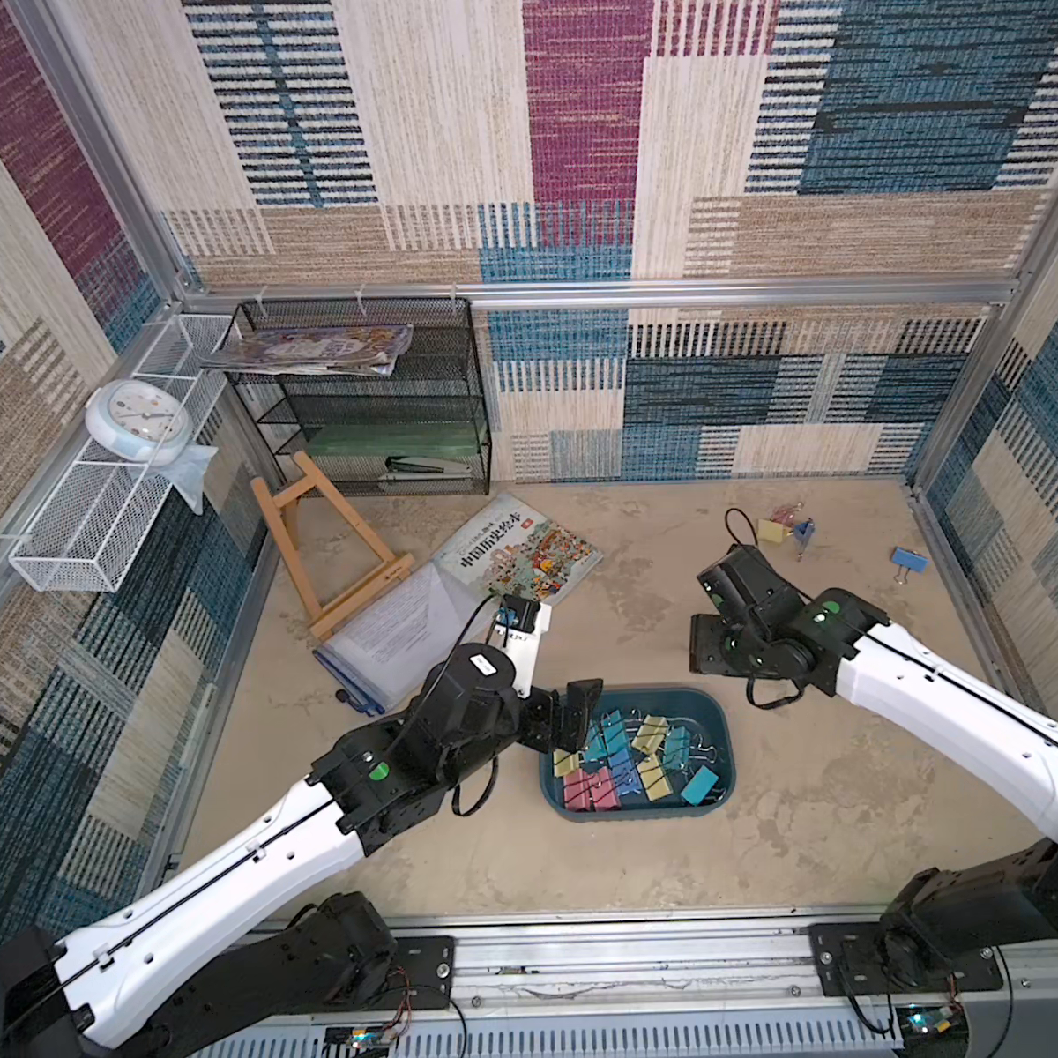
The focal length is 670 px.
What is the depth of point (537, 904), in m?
0.798
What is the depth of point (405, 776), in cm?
52.3
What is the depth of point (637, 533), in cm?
116.3
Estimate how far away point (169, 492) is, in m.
0.762
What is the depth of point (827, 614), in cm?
56.8
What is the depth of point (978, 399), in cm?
108.9
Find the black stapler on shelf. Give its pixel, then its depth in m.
(397, 464), 1.124 m
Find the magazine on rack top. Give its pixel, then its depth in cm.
(371, 351), 88.4 cm
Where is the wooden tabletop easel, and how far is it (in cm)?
(321, 623), 99.3 cm
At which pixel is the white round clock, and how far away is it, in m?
(155, 424), 0.772 m
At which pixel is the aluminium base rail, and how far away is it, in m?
(655, 983), 0.740 m
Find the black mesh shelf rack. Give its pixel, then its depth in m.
(417, 428), 1.105 m
